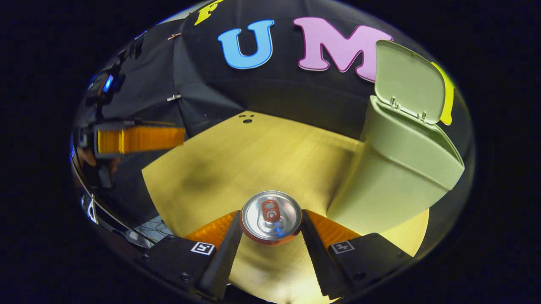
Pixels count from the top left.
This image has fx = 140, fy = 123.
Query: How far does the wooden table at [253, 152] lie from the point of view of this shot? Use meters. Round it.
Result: Close to 0.49 m.
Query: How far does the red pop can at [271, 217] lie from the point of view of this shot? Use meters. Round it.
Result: Close to 0.10 m.
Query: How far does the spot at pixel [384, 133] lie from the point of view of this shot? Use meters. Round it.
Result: Close to 0.10 m.
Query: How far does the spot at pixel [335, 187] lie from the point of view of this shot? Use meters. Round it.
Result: Close to 0.35 m.
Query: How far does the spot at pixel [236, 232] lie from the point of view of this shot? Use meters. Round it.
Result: Close to 0.10 m.
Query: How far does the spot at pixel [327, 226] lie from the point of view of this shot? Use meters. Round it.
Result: Close to 0.10 m.
